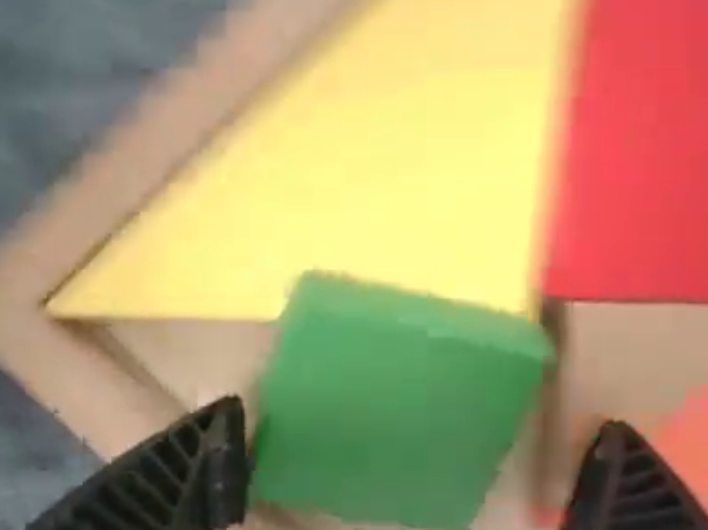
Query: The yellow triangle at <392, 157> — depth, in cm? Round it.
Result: It's about 11 centimeters away.
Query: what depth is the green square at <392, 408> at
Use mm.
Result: Somewhere near 115 millimeters.
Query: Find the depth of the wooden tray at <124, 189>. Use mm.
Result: It's roughly 112 millimeters from the lens.
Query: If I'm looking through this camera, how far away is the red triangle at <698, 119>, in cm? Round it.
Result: 11 centimeters from the camera.
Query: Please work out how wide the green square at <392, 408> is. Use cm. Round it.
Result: Somewhere near 4 centimeters.
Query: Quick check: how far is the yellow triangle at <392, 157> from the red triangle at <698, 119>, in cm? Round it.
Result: Approximately 4 centimeters.
